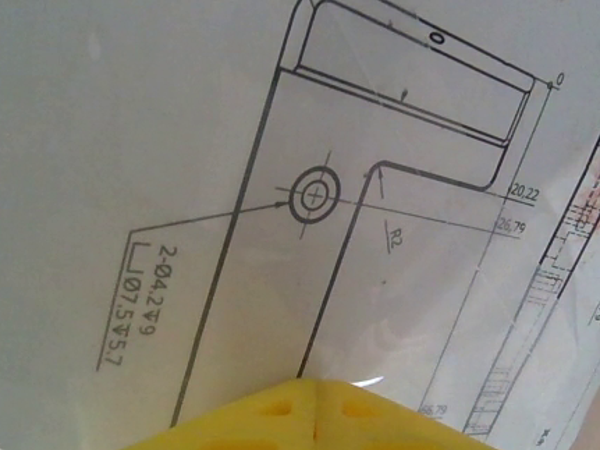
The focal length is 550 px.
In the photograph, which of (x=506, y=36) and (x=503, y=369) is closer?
(x=506, y=36)

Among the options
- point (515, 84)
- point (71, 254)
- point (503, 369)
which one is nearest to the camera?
point (71, 254)

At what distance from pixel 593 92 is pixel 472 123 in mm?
28

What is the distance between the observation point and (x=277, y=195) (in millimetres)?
72

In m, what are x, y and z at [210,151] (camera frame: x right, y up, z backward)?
(-0.011, 0.009, -0.065)

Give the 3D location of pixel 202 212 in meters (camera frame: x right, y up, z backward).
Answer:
(-0.012, 0.002, -0.067)

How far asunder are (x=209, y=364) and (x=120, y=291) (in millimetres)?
18

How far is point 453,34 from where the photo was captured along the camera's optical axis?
76mm

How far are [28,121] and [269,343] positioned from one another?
0.143ft

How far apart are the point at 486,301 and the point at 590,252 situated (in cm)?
2.9

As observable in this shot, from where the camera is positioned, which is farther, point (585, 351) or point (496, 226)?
point (585, 351)

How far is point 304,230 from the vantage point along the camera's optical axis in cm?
7.6

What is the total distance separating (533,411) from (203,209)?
0.099 m

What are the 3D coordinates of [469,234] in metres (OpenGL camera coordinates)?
(0.029, -0.002, -0.092)

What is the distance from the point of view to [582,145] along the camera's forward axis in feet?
0.321

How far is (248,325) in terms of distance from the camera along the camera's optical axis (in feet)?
0.252

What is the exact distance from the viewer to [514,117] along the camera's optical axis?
0.087 m

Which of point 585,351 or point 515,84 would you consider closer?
point 515,84

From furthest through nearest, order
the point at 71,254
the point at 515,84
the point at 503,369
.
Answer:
1. the point at 503,369
2. the point at 515,84
3. the point at 71,254

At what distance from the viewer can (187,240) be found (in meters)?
0.068

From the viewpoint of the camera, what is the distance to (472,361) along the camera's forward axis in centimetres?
10.6

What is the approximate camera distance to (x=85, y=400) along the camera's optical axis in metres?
0.069
